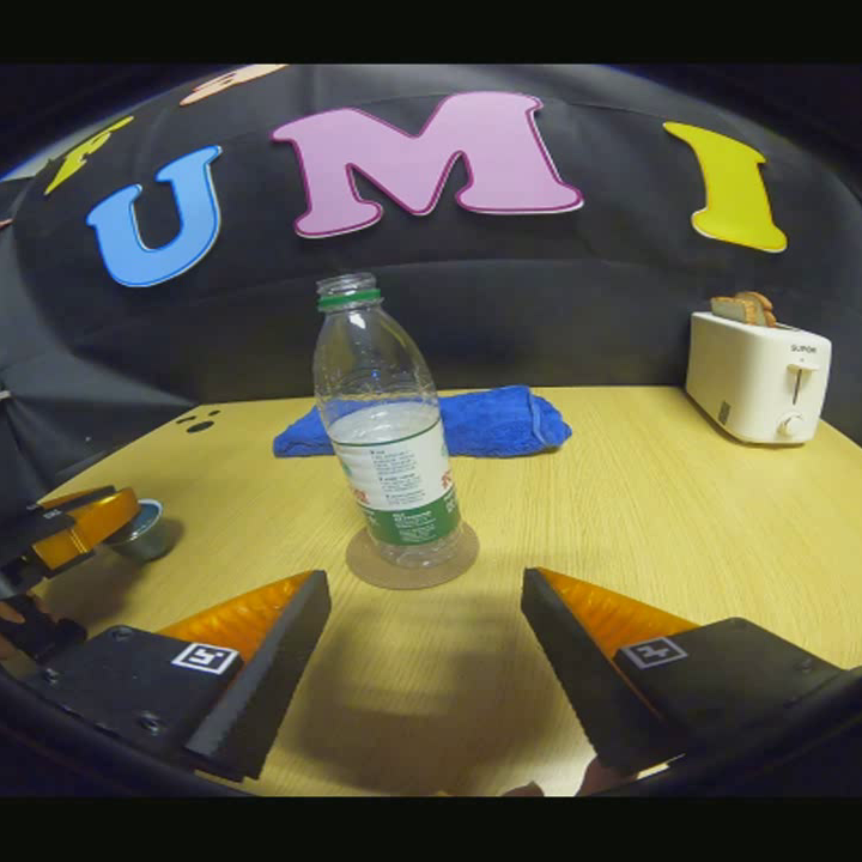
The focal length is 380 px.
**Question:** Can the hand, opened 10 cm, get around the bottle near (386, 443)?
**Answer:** yes

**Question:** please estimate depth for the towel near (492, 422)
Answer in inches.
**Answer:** roughly 17.5 in

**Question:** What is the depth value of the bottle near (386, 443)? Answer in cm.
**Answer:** roughly 19.9 cm

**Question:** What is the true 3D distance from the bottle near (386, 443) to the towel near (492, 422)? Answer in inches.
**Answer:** roughly 10.5 in

